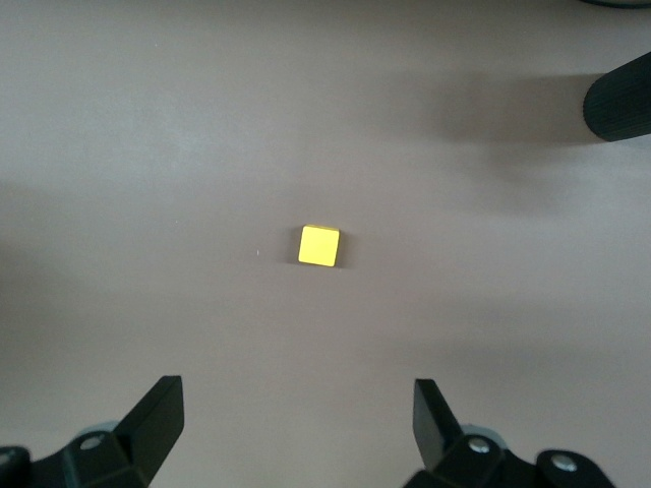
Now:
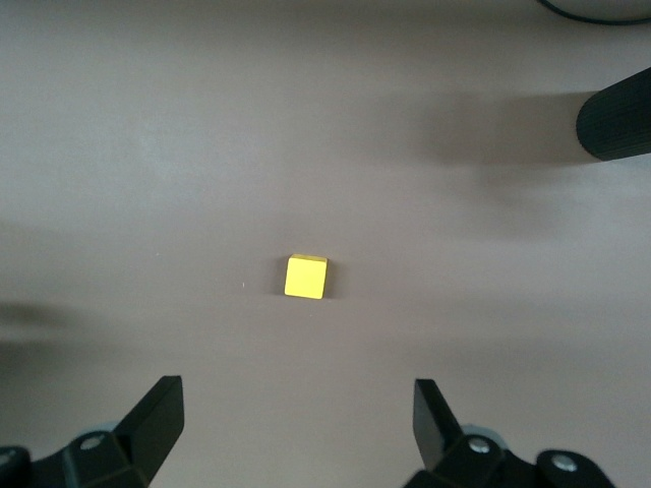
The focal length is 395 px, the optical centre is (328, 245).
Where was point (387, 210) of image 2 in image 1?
[397, 185]
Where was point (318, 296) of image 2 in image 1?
[331, 263]
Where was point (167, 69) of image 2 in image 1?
[189, 43]
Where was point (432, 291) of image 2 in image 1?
[439, 263]
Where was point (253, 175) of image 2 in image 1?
[270, 147]
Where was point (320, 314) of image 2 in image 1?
[332, 283]
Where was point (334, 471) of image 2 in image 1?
[339, 432]
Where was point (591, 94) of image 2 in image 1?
[599, 75]
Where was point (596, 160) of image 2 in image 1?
[601, 140]
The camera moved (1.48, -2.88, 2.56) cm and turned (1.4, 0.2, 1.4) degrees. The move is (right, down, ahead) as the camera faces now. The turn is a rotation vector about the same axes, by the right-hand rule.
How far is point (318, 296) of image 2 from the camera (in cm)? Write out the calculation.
Match in image 1: (331, 263)
Lens distortion: small
Corrected for the turn = (331, 263) rotated by (-1.4, -0.2, -1.4) degrees = (330, 273)
Parallax in y = 273 - 296 = -23 px
Pixels from centre = 273 - 245 = 28 px
Depth = (focal length * move down - pixels from centre * move ahead) / parallax = (395 * (-2.88) - 28 * 2.56) / (-23) = (-1137.6 - 71.68) / (-23) = -1209.28 / (-23) = 52.6 cm
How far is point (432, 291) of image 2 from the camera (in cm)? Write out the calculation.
Match in image 1: (439, 263)
Lens distortion: small
Corrected for the turn = (439, 263) rotated by (-1.4, -0.2, -1.4) degrees = (438, 270)
Parallax in y = 270 - 291 = -21 px
Pixels from centre = 270 - 245 = 25 px
Depth = (focal length * move down - pixels from centre * move ahead) / parallax = (395 * (-2.88) - 25 * 2.56) / (-21) = (-1137.6 - 64) / (-21) = -1201.6 / (-21) = 57.2 cm
